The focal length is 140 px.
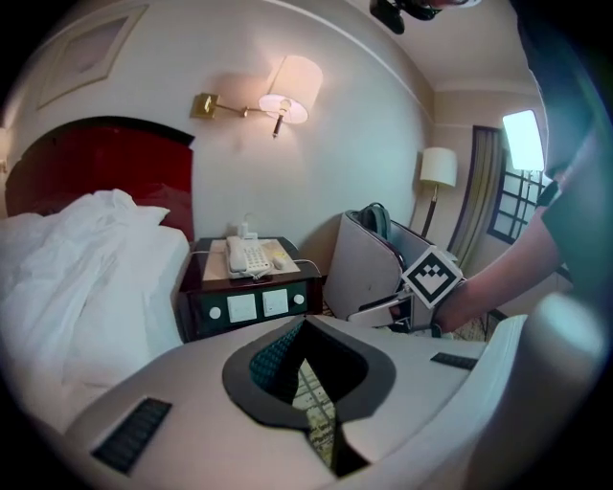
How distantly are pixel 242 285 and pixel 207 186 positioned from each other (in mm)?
551

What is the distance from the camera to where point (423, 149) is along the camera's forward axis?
4.347 feet

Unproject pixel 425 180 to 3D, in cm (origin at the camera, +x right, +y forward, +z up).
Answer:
(140.0, 127.5, 70.0)

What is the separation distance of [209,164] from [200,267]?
505mm

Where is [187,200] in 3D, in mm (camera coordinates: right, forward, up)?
(-574, 601, 209)

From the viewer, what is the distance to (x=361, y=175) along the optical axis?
3.422 ft

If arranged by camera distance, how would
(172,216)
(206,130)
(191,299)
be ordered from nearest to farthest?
(191,299) < (206,130) < (172,216)

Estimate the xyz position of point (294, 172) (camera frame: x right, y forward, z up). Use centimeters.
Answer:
(-4.5, 81.3, 41.3)

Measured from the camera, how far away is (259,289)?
46.6 cm

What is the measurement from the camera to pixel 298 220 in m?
0.950

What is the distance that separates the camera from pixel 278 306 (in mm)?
481

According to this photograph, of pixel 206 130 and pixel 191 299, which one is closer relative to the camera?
pixel 191 299

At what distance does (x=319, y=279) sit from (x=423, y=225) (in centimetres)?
195.7

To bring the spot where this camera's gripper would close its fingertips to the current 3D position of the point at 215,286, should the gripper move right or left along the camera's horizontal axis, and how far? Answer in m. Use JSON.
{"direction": "left", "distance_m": 0.278}

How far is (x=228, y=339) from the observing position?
0.221ft

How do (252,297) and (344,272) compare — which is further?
(344,272)

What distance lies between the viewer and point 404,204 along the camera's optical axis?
149.0 centimetres

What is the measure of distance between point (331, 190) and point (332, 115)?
0.515m

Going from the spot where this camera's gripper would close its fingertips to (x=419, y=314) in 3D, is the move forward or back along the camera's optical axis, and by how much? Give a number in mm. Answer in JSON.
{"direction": "forward", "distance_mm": 51}

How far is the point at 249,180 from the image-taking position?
719mm

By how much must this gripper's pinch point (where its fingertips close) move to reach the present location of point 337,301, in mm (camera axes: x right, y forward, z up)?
(243, 857, -372)

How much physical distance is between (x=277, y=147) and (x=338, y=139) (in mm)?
438

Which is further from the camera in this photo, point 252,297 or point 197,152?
point 197,152

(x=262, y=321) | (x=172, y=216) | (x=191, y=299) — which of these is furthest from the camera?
(x=172, y=216)

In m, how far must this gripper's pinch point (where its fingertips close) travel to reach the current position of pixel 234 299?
0.407

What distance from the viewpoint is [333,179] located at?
3.104 ft

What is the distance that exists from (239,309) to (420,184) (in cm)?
228.5
